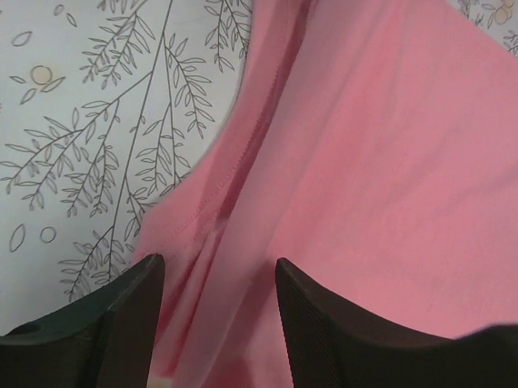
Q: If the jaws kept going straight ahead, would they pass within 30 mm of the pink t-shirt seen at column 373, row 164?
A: No
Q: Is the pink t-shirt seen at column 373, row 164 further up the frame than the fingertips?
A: Yes
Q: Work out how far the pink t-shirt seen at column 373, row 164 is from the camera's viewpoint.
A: 161 mm
